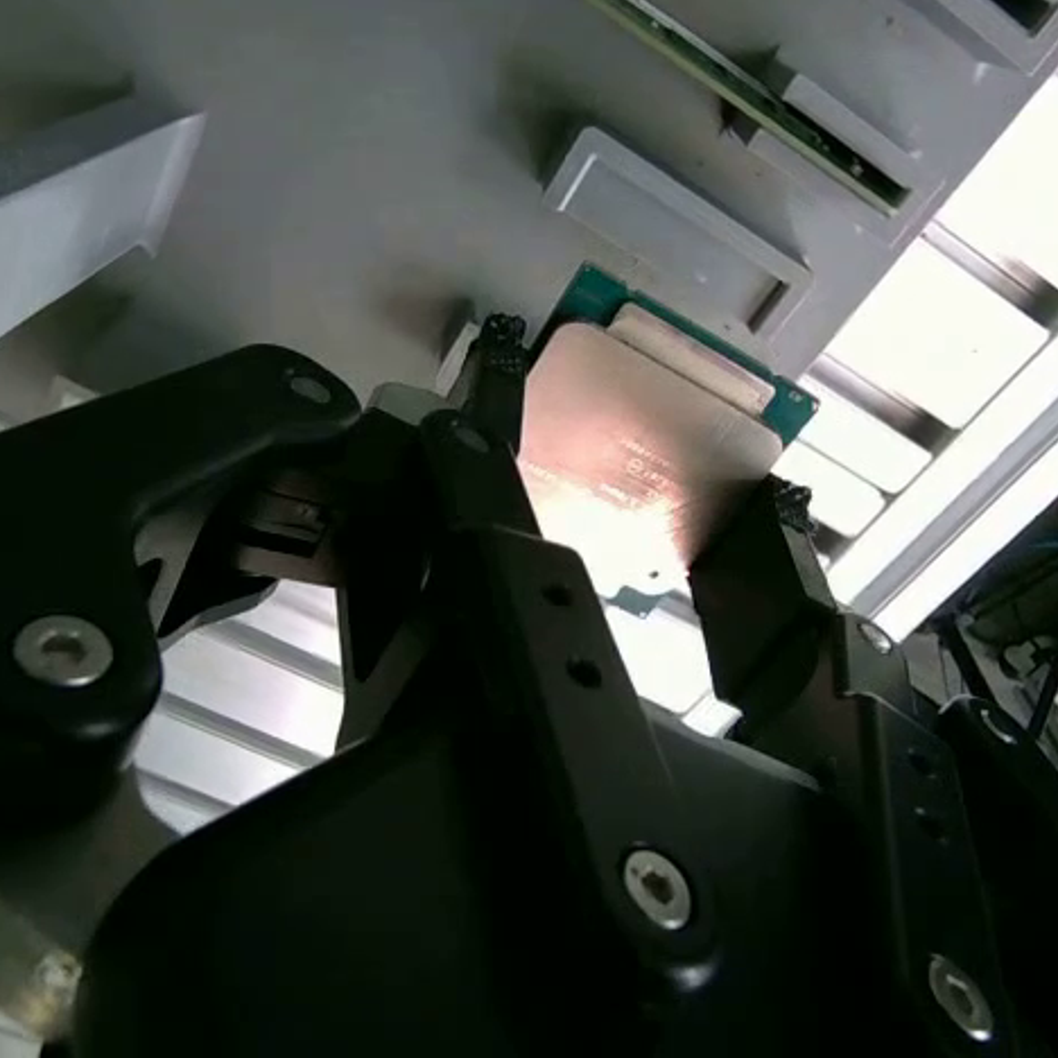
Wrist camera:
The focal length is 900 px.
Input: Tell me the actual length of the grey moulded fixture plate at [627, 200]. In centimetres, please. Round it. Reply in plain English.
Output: Taking its longest dimension, the grey moulded fixture plate at [627, 200] measures about 6 cm.
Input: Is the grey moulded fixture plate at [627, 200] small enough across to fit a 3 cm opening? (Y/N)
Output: Y
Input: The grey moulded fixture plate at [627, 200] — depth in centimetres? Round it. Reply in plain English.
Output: In camera coordinates, the grey moulded fixture plate at [627, 200] has a depth of 18 cm.
